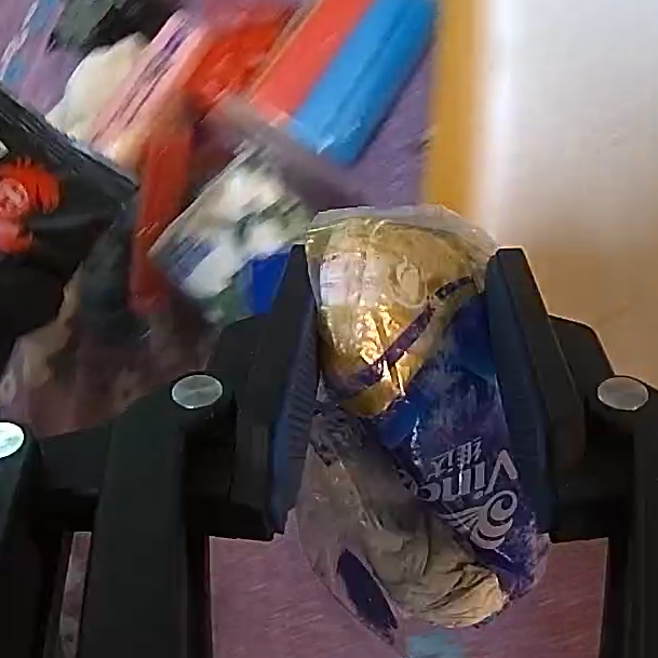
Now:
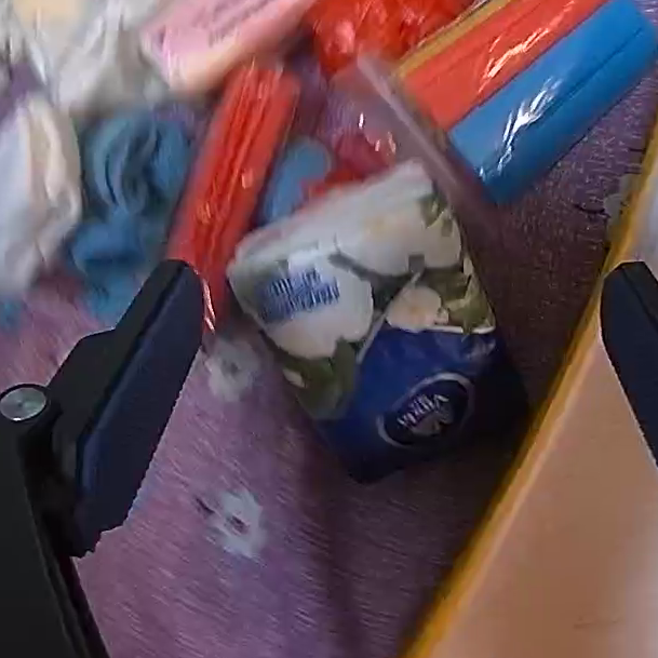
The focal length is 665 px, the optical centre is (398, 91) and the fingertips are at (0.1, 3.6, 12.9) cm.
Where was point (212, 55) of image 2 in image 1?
[127, 139]
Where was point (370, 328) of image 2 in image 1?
[240, 261]
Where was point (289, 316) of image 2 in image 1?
[187, 270]
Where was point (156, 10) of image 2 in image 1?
[93, 125]
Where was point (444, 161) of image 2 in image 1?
[290, 148]
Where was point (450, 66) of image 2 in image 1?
[279, 82]
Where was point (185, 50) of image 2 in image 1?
[110, 143]
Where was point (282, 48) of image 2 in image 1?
[172, 117]
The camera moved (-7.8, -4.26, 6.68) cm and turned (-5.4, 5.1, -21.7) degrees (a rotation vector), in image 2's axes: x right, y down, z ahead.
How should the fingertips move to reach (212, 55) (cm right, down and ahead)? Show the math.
Same point in image 1: (127, 139)
Lens distortion: too large to triangulate
Estimated depth ≈ 18.8 cm
Right of the camera = (x − centre x) × depth / focal length = (212 − 398) × 18.8 / 665 = -5.3 cm
Down from the camera = (y − centre y) × depth / focal length = (55 − 91) × 18.8 / 665 = -1.0 cm
Offset = (right, down, depth) − fingertips = (-5.3, -1.0, 18.8) − (0.1, 3.6, 12.9) = (-5.4, -4.6, 5.9) cm
Is that point where the fingertips would close? no
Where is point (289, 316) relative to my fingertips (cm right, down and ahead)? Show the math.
Same point in image 1: (187, 270)
Lens distortion: noticeable, but triangulation still works here
Without the rotation = (187, 270) rotated by (5.4, -5.1, 21.7) degrees = (83, 108)
Shift in y = 108 − 316 = -208 px
Pixels from centre = 108 − 91 = 17 px
Depth = (focal length × move down − pixels from centre × move ahead) / shift = (665 × (-4.26) − 17 × 6.68) / (-208) = (-2832.9 − 113.56) / (-208) = -2946.46 / (-208) = 14.2 cm
Right of the camera ≈ -2.4 cm
Down from the camera ≈ 5.0 cm
Offset = (right, down, depth) − fingertips = (-2.4, 5.0, 14.2) − (0.1, 3.6, 12.9) = (-2.5, 1.4, 1.3) cm
Is that point where the fingertips would close? maybe
